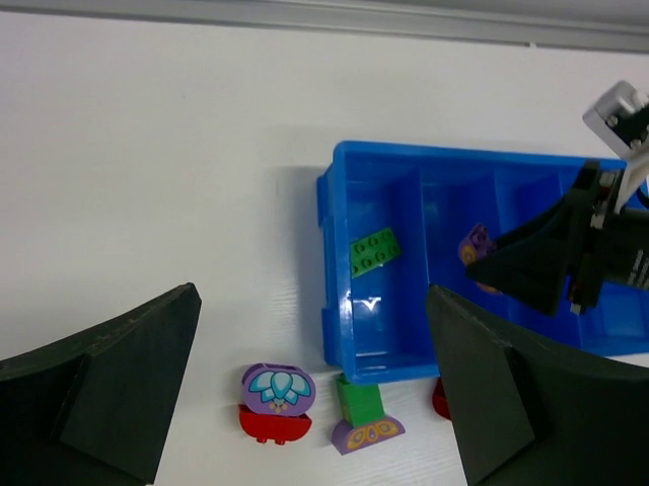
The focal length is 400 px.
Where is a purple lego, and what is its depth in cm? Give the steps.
Pixel: (280, 390)
Endpoints: (243, 386), (314, 393)
Size in the image = sqrt((314 - 243)^2 + (393 - 386)^2) = 71 px
Real size ≈ 6.2 cm
Depth = focal length * real size / size in the image = 400 * 6.2 / 71 = 34.9 cm
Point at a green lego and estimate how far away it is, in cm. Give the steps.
Pixel: (377, 248)
Endpoints: (364, 238), (378, 266)
Size in the image = sqrt((378 - 364)^2 + (266 - 238)^2) = 31 px
Real size ≈ 3.2 cm
Depth = focal length * real size / size in the image = 400 * 3.2 / 31 = 41.3 cm
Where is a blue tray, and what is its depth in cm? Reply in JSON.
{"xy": [440, 217], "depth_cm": 43.7}
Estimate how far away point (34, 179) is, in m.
0.34
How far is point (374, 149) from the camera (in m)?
0.34
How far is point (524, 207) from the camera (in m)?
0.46
